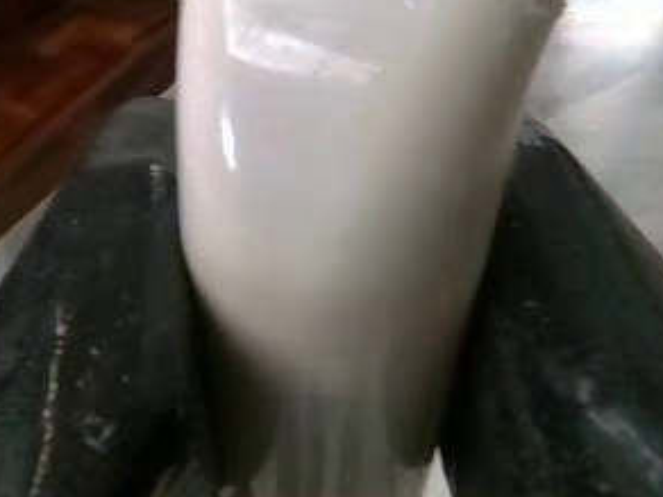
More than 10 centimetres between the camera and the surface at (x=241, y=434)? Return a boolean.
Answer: false
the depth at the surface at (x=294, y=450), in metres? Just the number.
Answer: 0.07
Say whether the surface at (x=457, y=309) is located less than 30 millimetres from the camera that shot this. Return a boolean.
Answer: false
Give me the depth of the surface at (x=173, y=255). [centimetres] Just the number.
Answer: 6
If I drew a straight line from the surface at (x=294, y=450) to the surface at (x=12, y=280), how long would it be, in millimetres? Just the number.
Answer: 23
